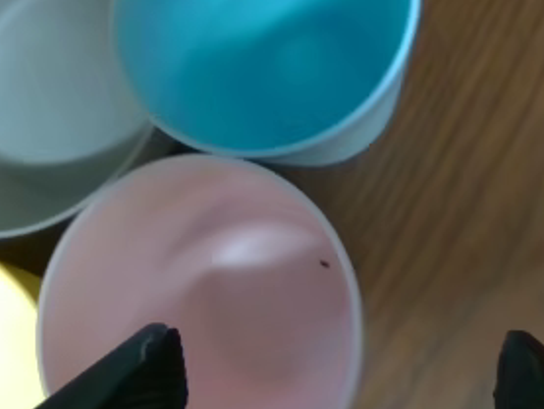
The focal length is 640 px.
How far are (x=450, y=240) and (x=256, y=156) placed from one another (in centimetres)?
9.5

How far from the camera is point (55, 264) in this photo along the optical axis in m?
0.155

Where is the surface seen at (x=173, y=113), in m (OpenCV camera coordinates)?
(-0.024, -0.023, 0.163)

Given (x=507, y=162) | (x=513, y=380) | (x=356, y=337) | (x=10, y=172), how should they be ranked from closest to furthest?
(x=513, y=380)
(x=356, y=337)
(x=507, y=162)
(x=10, y=172)

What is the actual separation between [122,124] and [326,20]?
0.284 ft

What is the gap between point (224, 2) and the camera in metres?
0.198

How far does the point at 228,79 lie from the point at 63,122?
2.94 inches

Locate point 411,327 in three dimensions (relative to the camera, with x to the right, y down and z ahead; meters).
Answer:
(0.047, 0.041, 0.213)

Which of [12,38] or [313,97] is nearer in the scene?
[313,97]

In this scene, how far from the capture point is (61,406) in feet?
0.235

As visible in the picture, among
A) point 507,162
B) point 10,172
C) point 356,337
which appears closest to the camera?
point 356,337

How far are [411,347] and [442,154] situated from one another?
66mm

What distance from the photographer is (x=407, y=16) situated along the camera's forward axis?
0.141 meters

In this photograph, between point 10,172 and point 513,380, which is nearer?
point 513,380

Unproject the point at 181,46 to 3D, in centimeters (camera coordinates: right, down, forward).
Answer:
(-2.6, -4.6, 18.7)

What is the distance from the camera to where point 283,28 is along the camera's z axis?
0.739ft

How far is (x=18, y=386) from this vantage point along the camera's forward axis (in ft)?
0.803

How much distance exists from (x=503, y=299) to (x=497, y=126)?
0.058m

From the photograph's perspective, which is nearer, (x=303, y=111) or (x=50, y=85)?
(x=303, y=111)

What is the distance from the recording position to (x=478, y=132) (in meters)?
0.213

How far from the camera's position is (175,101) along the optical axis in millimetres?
171

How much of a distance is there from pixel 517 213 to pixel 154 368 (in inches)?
6.17

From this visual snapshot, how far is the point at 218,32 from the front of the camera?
0.204m
